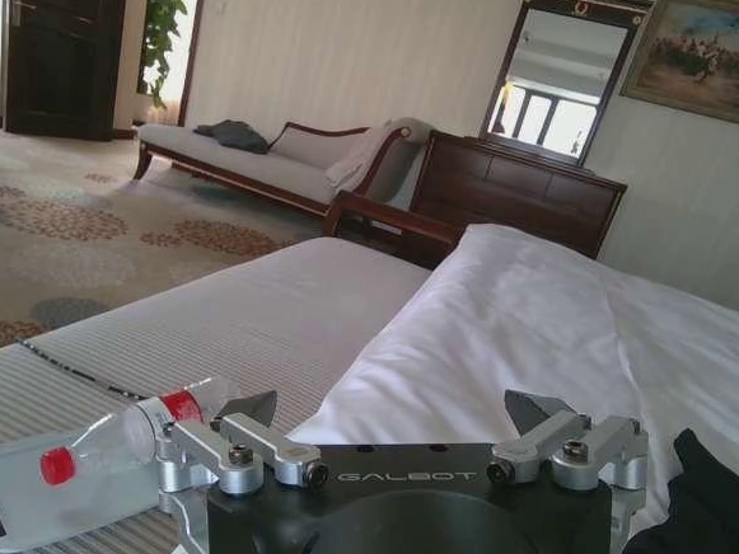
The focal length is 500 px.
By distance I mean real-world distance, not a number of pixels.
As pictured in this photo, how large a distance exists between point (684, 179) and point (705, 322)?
241.3 centimetres

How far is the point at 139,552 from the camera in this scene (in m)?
0.418

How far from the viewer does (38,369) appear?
2.031ft

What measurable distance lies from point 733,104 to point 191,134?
335.7cm

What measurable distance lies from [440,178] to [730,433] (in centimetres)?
264.2

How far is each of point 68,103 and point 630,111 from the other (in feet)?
13.536

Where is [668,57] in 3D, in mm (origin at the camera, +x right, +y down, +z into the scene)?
(1772, -1302, 2995)

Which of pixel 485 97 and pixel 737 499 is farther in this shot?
pixel 485 97

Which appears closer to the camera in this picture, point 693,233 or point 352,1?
point 693,233

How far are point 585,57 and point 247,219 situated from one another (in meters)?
2.341

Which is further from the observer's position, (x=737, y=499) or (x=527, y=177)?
(x=527, y=177)

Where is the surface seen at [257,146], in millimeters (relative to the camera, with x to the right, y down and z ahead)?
(-777, -903, 3488)

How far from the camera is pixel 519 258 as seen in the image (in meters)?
1.264

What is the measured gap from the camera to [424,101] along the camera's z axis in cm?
348.1

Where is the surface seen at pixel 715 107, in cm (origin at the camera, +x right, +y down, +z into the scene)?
(204.0, -100.2, 297.5)

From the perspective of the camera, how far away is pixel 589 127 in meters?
3.174

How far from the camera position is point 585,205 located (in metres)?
2.883

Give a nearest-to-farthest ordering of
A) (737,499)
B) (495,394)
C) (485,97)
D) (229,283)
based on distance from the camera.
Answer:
1. (737,499)
2. (495,394)
3. (229,283)
4. (485,97)

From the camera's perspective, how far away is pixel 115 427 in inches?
19.43

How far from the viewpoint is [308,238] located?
319.8 centimetres

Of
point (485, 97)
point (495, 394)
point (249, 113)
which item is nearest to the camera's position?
point (495, 394)

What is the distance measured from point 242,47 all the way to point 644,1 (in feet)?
8.863

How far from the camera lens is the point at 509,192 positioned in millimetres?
3001
